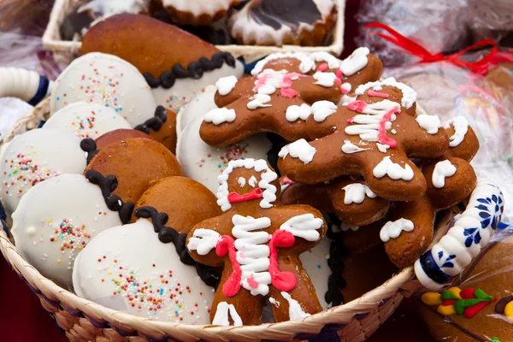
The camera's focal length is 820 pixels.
The segment joining the white glazed cookie @ (141, 277) and the gingerbread cookie @ (368, 143) has a length of 15.0 centimetres.
The distance between the lens and the pink icing stripe @ (236, 272) is 45.7 centimetres.
A grasp on the pink icing stripe @ (236, 272) requires a jaw opening of about 1.2 centimetres.
